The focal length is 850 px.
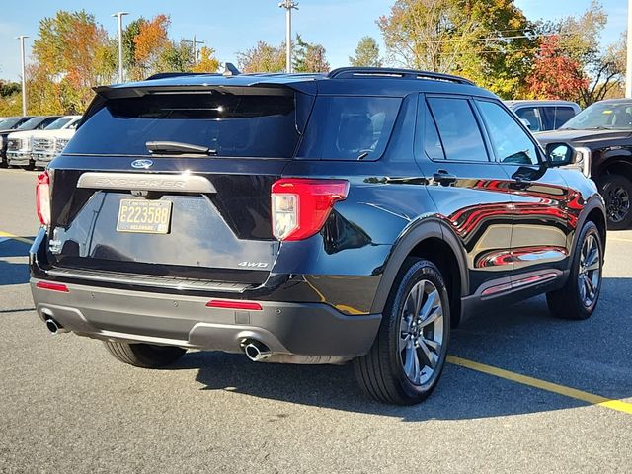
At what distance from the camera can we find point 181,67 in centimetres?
5628

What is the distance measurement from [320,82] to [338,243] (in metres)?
0.91

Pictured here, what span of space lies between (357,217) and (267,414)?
117 centimetres

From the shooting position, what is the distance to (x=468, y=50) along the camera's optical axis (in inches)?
2014

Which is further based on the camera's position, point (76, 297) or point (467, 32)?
point (467, 32)

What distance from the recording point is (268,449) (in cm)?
396

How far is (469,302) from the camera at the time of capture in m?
5.21

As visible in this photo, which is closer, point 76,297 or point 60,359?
point 76,297

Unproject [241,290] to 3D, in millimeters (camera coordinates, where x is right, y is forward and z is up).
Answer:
(-343, 3934, -248)

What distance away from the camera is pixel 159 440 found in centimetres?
406

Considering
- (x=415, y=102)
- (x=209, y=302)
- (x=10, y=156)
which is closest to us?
(x=209, y=302)

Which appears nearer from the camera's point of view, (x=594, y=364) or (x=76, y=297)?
(x=76, y=297)

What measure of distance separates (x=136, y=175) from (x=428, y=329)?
1832 mm

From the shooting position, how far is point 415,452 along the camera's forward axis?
3.92 metres

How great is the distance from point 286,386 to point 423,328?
2.83ft

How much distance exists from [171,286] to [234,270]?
317 millimetres

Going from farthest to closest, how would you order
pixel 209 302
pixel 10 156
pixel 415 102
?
pixel 10 156, pixel 415 102, pixel 209 302

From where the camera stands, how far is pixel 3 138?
30.2m

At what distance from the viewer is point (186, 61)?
2243 inches

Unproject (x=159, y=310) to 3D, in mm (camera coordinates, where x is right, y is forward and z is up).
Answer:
(-743, 4059, -349)

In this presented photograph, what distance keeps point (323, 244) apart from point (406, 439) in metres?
1.02

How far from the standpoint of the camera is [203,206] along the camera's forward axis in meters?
4.07

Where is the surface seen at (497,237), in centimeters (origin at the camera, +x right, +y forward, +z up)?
(116, 548, 0)
